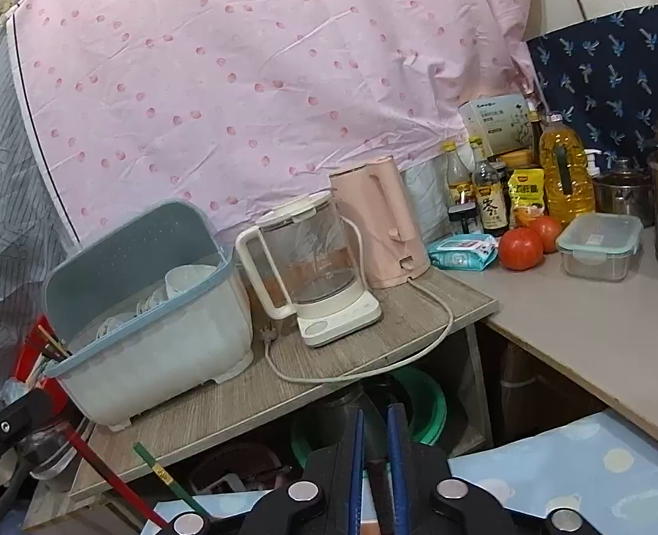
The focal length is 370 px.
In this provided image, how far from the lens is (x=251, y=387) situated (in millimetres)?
556

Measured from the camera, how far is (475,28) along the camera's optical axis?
78.4 cm

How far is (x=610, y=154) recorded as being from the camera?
2.508 ft

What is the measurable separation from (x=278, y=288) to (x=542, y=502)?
0.527m

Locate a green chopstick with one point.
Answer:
(163, 474)

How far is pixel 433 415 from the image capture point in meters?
0.662

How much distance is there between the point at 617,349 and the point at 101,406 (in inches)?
31.95

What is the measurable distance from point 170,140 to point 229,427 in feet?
1.926

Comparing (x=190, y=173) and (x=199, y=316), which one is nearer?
(x=199, y=316)

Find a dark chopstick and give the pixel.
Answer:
(385, 522)

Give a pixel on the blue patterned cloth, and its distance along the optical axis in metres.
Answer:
(640,498), 0.201 metres

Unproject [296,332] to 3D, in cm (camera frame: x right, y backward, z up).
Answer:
(-6.2, -68.2, -11.9)

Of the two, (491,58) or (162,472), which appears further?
(491,58)

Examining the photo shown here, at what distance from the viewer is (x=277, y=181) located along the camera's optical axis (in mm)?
798

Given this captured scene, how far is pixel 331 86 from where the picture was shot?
0.771 meters

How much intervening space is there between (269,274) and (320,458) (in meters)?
0.566

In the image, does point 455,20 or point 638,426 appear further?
point 455,20

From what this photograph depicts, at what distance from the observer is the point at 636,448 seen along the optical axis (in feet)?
0.833

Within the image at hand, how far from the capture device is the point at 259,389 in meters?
0.542

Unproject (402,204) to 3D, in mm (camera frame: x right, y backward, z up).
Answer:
(125, -628, 111)
